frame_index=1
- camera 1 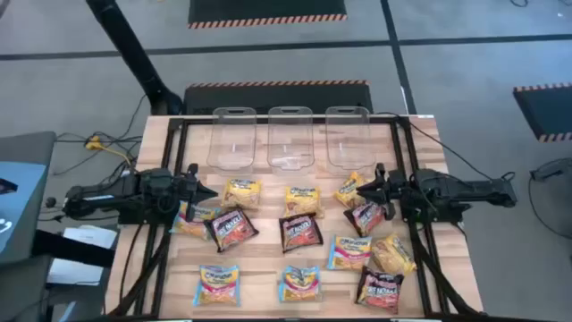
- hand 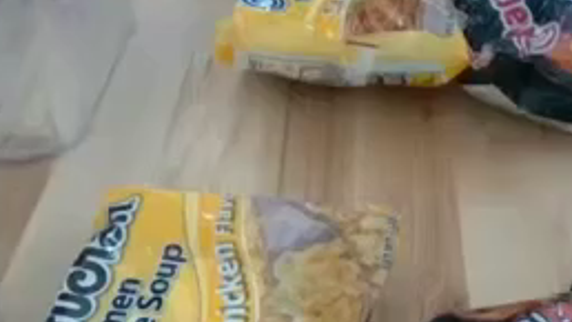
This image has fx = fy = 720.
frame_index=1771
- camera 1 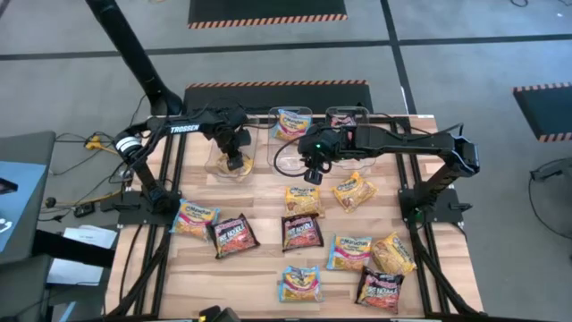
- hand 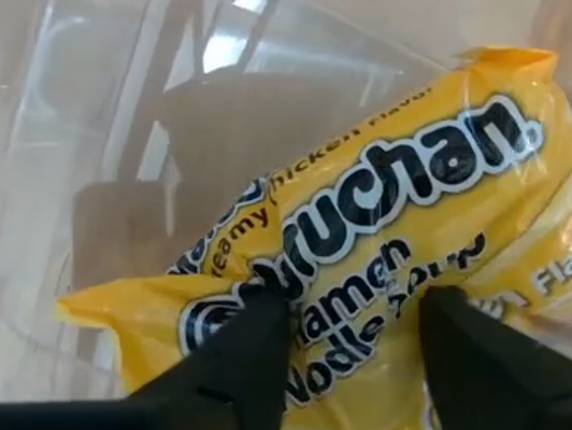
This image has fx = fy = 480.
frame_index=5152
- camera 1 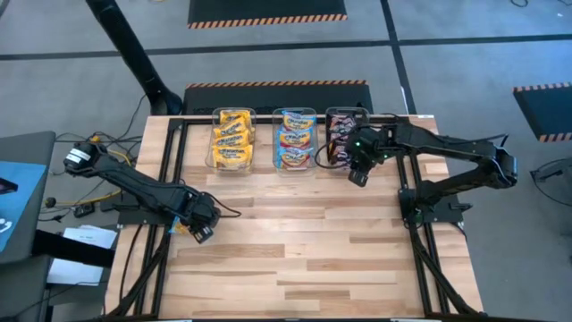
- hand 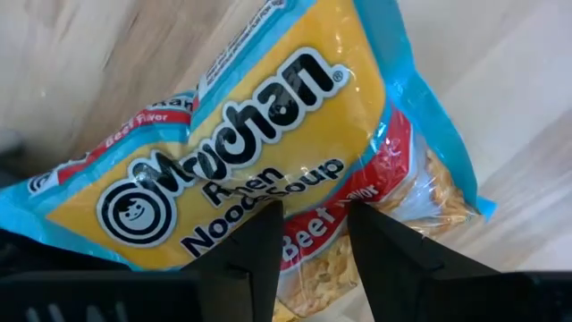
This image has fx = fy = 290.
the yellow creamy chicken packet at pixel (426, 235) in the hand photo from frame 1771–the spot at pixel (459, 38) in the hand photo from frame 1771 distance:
4.7 cm
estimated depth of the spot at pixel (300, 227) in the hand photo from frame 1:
24.2 cm
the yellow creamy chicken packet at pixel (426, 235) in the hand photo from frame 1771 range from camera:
9.0 cm
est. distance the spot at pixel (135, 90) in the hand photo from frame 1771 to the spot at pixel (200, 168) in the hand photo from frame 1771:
2.1 cm
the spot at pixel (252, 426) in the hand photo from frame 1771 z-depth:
6.7 cm
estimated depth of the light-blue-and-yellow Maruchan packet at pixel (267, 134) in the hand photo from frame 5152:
7.8 cm
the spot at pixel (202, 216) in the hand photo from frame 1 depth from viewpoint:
24.7 cm
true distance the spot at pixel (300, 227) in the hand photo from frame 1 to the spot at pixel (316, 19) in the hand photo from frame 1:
13.0 cm
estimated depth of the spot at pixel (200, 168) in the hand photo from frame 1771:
10.7 cm
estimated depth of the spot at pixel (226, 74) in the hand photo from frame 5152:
7.7 cm
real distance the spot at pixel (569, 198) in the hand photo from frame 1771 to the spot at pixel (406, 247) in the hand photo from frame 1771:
3.5 cm
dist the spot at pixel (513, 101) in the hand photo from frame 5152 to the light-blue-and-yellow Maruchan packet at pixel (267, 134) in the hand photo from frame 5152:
10.4 cm
